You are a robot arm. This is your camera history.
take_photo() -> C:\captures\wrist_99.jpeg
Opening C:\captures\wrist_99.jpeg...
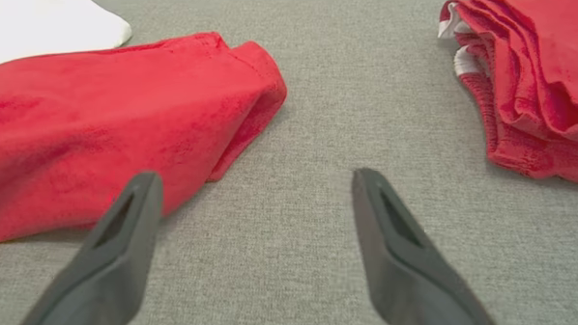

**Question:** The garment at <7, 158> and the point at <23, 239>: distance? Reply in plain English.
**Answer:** 45 millimetres or so.

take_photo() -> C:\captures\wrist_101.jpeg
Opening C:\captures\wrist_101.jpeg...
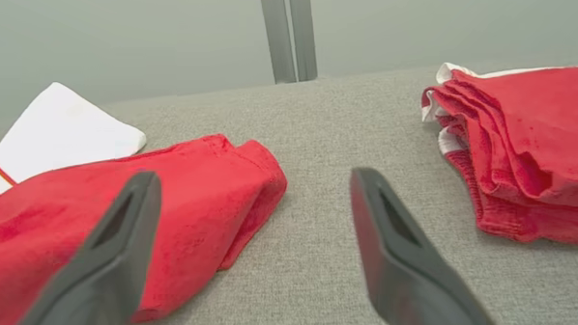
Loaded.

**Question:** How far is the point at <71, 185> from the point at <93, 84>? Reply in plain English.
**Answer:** Estimated: 589 millimetres.

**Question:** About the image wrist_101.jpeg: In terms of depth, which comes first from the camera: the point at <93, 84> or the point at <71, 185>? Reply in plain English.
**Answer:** The point at <71, 185>, I think.

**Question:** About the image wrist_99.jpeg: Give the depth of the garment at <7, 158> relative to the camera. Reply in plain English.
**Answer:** Somewhere near 208 millimetres.

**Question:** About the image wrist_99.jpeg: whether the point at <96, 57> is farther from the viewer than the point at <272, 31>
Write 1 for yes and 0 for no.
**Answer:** 0

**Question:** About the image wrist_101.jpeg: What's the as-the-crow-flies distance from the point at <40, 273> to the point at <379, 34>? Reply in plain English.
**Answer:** I get 660 millimetres.

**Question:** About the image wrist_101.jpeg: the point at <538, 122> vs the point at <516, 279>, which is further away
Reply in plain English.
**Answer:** The point at <538, 122> is farther.

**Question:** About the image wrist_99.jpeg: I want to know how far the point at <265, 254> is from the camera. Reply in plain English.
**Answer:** About 221 millimetres.

